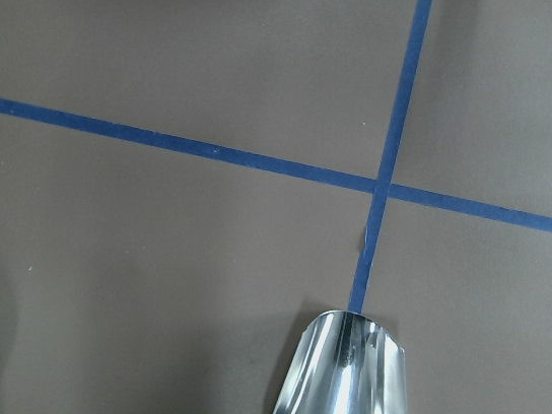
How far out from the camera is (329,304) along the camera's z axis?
0.328m

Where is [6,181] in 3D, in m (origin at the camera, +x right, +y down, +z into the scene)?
(-0.183, -0.018, 0.322)

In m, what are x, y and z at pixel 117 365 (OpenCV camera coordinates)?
(-0.110, 0.110, 0.328)

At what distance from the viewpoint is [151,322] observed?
0.327 metres

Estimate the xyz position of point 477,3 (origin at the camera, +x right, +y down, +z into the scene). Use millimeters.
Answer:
(140, -141, 323)

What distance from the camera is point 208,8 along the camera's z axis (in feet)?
1.051

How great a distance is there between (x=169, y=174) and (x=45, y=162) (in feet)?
0.277

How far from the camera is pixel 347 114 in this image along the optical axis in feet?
1.064

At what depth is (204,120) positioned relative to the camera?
12.71 inches

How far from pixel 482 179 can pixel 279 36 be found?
0.567ft

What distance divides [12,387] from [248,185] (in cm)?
21.5

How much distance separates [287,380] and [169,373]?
0.082 metres

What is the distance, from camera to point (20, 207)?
0.323 metres

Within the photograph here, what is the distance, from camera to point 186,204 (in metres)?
0.325

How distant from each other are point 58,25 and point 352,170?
0.222 meters

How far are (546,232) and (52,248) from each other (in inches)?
13.60

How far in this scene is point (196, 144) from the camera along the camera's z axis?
32.3 centimetres

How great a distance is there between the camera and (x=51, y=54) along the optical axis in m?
0.320
